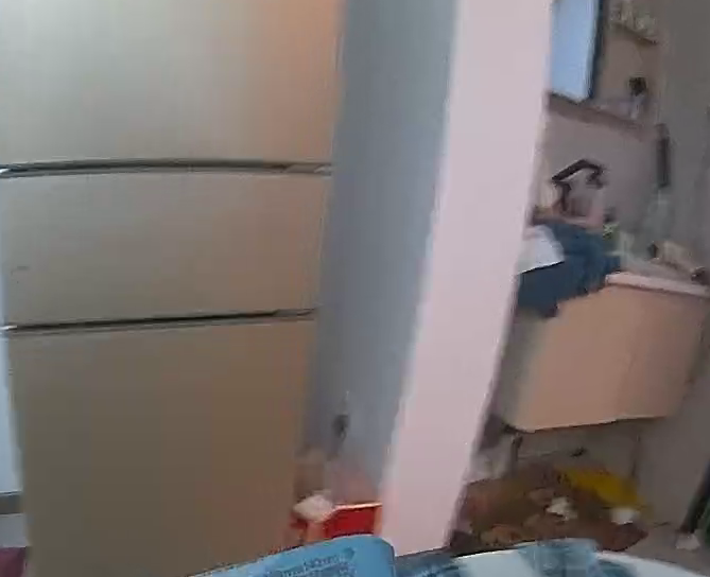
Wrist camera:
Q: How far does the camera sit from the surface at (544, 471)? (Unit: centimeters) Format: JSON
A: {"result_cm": 219.8}
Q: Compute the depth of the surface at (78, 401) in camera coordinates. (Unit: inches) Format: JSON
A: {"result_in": 38.4}
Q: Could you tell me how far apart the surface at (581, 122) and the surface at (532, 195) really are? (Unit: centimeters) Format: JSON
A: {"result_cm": 70.3}
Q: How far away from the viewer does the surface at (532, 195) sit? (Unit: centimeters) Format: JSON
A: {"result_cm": 135.9}
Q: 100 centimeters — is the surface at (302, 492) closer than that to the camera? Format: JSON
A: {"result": false}
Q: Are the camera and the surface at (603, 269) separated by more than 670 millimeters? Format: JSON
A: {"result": true}
